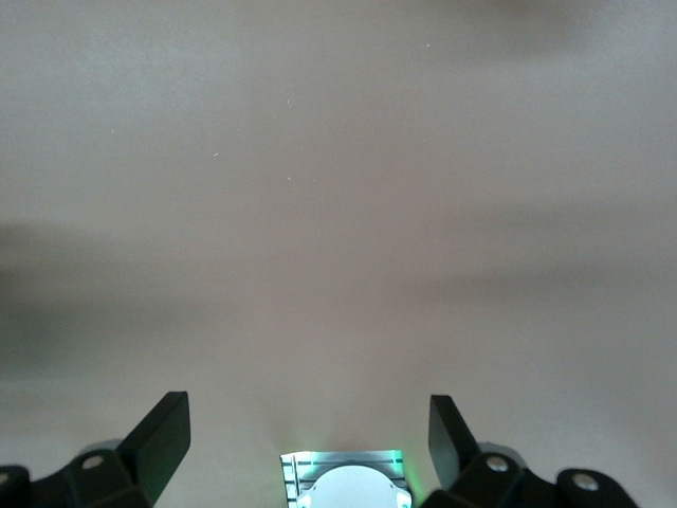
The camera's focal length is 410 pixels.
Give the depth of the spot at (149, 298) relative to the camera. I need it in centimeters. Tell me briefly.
From the viewpoint of this photo, the spot at (149, 298) is 58.1 centimetres away.
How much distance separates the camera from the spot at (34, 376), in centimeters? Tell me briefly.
In camera coordinates, the spot at (34, 376) has a depth of 62.6 centimetres.
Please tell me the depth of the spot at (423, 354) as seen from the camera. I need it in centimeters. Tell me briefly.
The camera sees the spot at (423, 354) at a depth of 59.8 centimetres.
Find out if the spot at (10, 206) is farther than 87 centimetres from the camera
No.
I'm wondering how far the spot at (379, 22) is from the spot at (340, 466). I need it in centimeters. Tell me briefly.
The spot at (340, 466) and the spot at (379, 22) are 63.6 centimetres apart.
